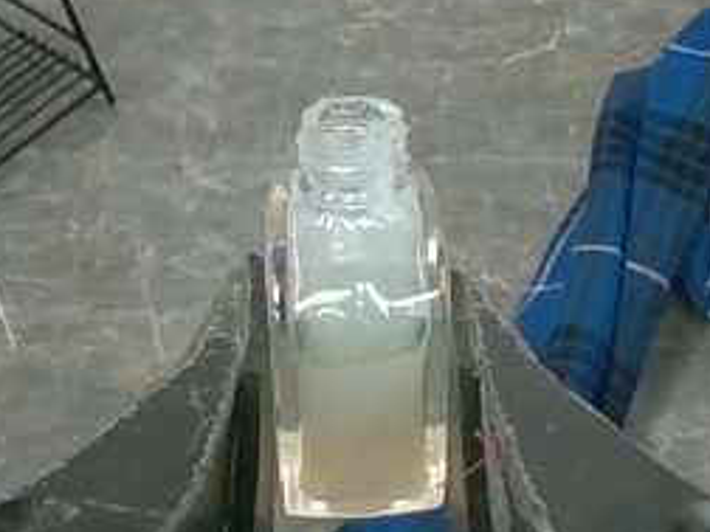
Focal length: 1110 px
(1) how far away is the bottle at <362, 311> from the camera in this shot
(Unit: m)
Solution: 0.118 m
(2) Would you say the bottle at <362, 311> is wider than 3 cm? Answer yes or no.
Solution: no
